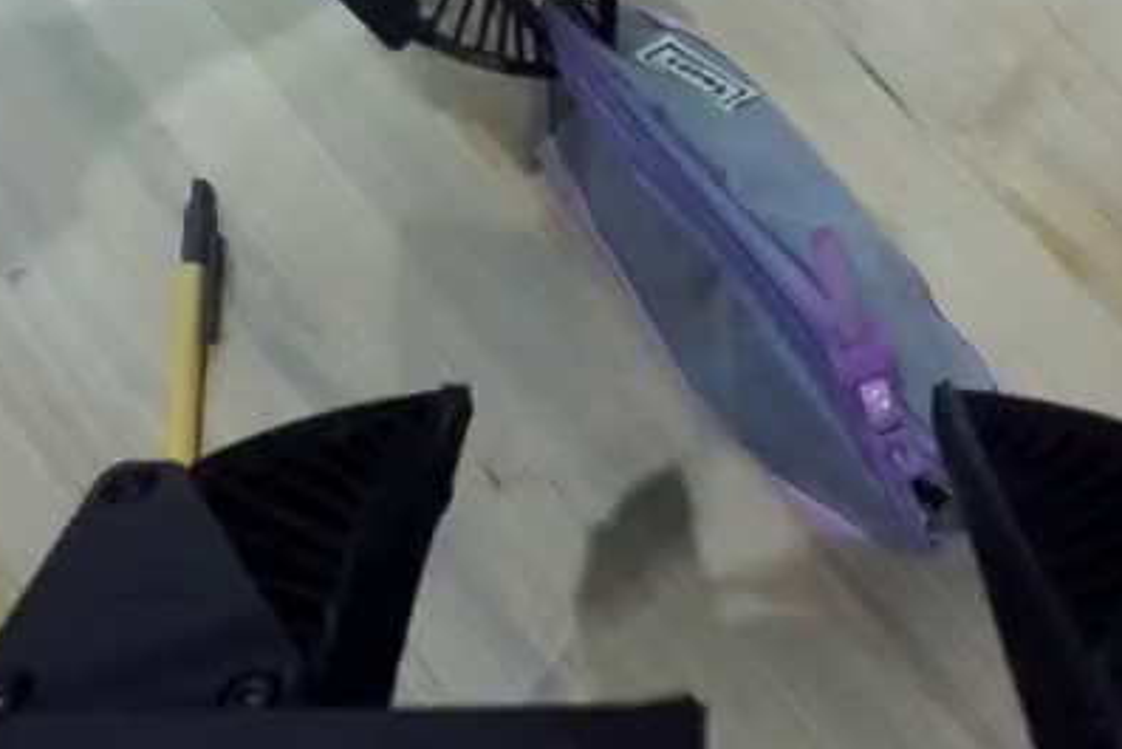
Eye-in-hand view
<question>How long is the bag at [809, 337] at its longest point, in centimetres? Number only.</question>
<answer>18</answer>
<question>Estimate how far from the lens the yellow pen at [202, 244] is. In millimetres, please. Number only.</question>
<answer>409</answer>
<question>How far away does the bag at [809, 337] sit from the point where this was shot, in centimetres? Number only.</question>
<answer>29</answer>
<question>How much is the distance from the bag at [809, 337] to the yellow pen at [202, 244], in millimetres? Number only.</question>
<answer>260</answer>
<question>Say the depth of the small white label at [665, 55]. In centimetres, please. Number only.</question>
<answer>34</answer>
